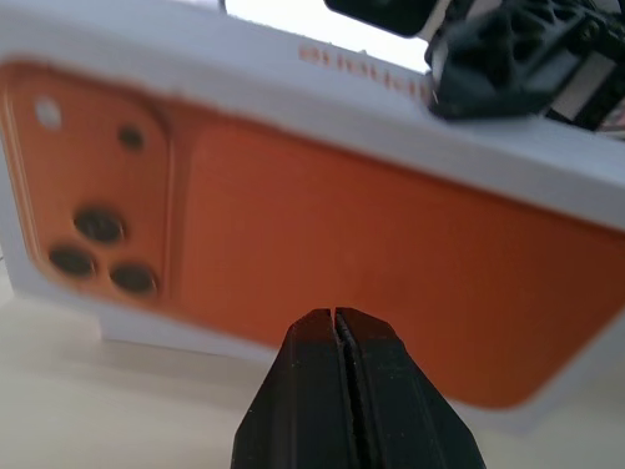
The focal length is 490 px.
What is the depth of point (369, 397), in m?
0.065
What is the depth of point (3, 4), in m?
0.106
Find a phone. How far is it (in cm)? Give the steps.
Location: (169, 205)
Edges: (6, 159), (600, 328)
Size in pixels = sqrt((600 - 6)^2 + (328 - 159)^2) = 618 px
True size ≈ 17.0 cm
Distance from the camera = focal length * true size / size in pixels = 490 * 17.0 / 618 = 13.5 cm
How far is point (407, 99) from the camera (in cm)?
11.3
